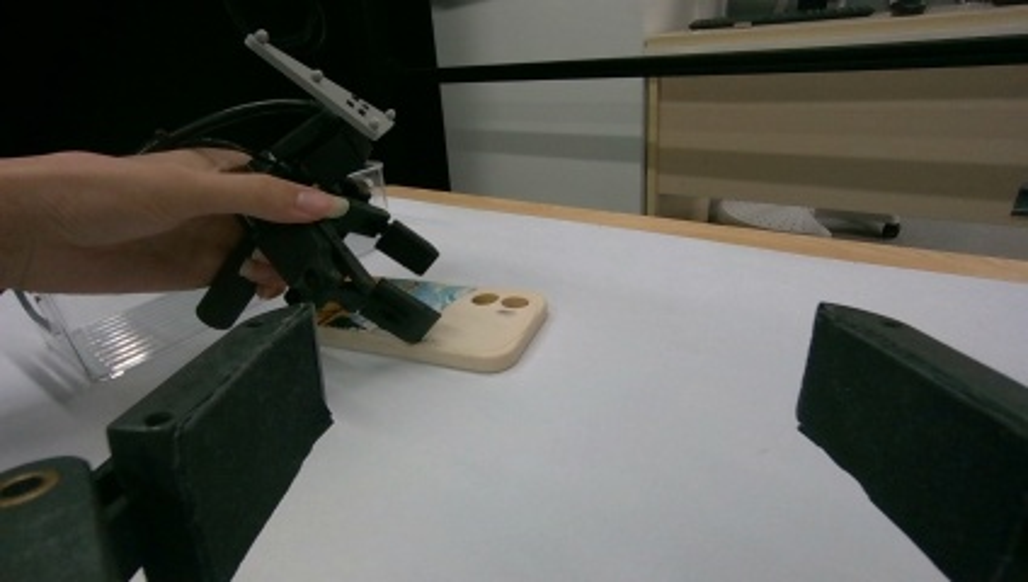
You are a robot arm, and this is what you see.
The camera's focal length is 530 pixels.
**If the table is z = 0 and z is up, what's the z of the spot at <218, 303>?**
3.9 cm

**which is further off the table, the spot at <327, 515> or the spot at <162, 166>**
The spot at <162, 166>

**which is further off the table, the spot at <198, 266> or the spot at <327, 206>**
The spot at <327, 206>

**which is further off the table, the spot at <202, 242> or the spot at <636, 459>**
The spot at <202, 242>

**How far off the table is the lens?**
16.8 cm

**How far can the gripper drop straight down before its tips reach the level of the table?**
11.2 cm

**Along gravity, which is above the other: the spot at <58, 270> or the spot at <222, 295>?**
The spot at <58, 270>

